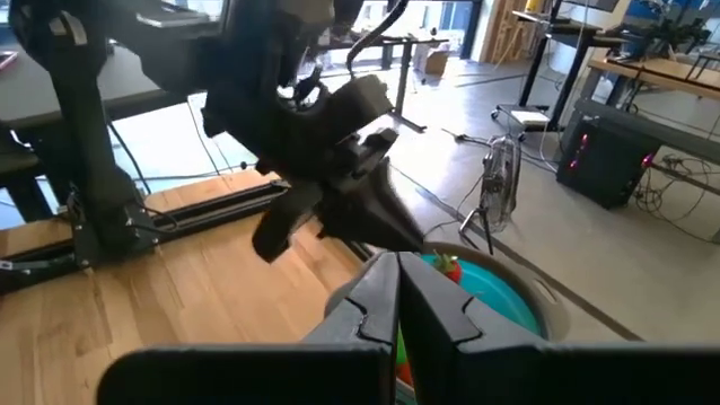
> Tell me the distance from the viewpoint to pixel (596, 319). Answer in m. Return JSON.
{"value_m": 1.74}
> Who's closer to the camera, pixel (587, 24) or pixel (254, 100)? Return JSON.
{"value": "pixel (254, 100)"}
> Check the photo: how much farther is pixel (119, 225) than pixel (315, 172) in m? Return JSON.
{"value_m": 0.37}
> Depth reading at pixel (418, 130) in m? Return JSON.
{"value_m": 3.40}
> dist pixel (418, 130) to pixel (315, 172) in m? Return JSON.
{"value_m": 3.25}
> please estimate depth for pixel (589, 175)
Answer in m. Return JSON.
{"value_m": 2.60}
